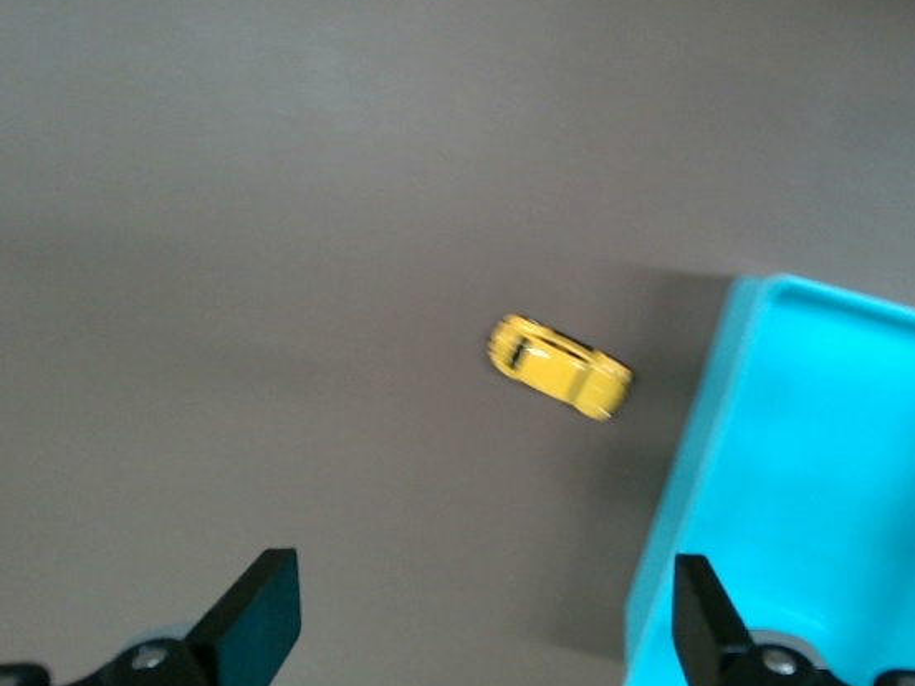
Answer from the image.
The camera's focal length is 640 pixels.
Is the turquoise bin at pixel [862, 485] inside 90 cm of the manipulator's finger tips? Reply YES or NO.
YES.
Gripper needs to face the yellow beetle car. What's the shift across and up/down (cm)?
2.0 cm right and 0.7 cm up.
Give me the range from the camera to the yellow beetle car. (in cm)
About 47.2 cm.
